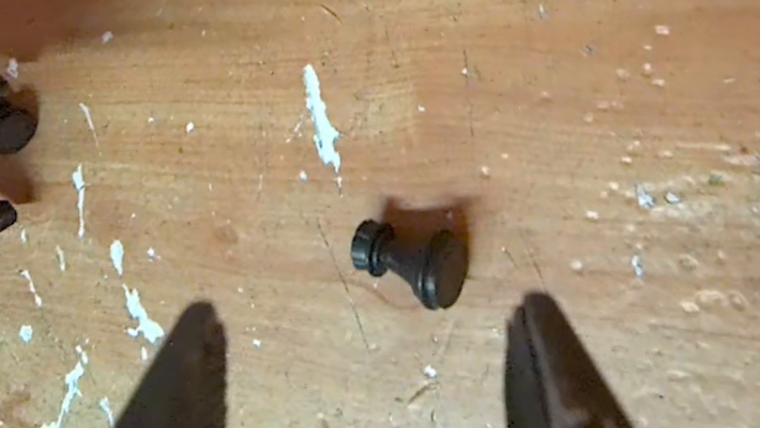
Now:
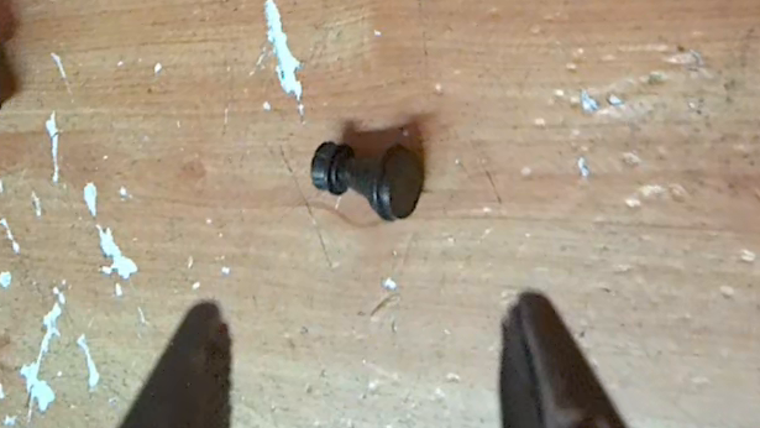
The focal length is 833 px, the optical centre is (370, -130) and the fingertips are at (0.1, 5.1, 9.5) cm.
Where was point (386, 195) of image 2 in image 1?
[431, 283]
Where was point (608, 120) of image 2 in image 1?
[665, 219]
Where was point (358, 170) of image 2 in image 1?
[402, 253]
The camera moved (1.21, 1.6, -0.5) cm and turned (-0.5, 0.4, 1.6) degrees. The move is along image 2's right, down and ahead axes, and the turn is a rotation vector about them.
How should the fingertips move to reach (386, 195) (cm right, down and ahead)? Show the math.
Same point in image 1: (431, 283)
Lens distortion: small
Corrected for the turn = (431, 283) rotated by (0.5, -0.4, -1.6) degrees = (436, 272)
Parallax in y = 272 - 195 = 77 px
Pixels from centre = 272 - (-130) = 402 px
Depth = (focal length * move down - pixels from centre * move ahead) / parallax = (833 * 1.6 - 402 * (-0.5)) / 77 = (1332.8 - (-201)) / 77 = 1533.8 / 77 = 19.9 cm
Right of the camera: about 0.4 cm
Down from the camera: about 7.2 cm
From the fingertips = (right, down, depth) - fingertips = (0.4, 7.2, 19.9) - (0.1, 5.1, 9.5) = (0.3, 2.1, 10.4) cm
Between the fingers? no
